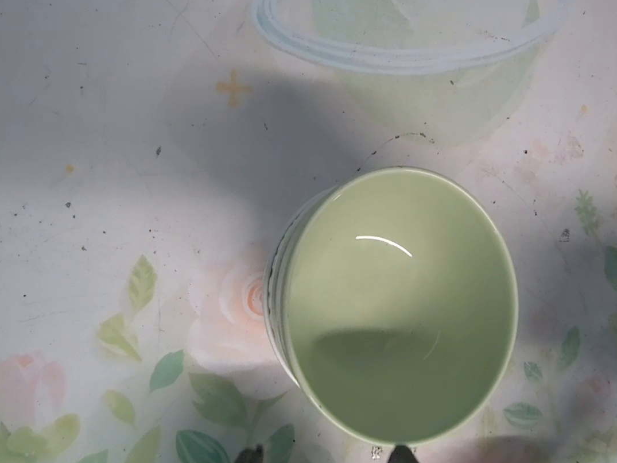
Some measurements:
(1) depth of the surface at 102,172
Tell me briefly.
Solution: 24.6 cm.
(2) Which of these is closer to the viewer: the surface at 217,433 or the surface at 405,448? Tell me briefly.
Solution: Closer: the surface at 405,448
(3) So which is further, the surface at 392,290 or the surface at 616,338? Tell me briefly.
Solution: The surface at 616,338 is further away.
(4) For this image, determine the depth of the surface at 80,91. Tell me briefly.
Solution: 24.6 cm.
